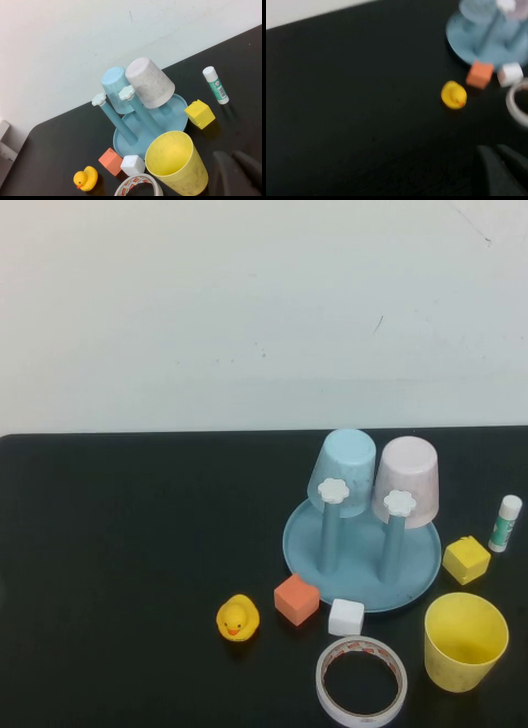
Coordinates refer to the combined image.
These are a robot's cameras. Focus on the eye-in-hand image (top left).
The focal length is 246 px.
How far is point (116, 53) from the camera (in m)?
0.61
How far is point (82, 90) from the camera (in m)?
0.72
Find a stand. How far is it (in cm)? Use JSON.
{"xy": [136, 133], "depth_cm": 49.5}
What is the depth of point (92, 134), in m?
0.59
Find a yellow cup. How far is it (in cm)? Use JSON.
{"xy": [177, 163], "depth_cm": 35.8}
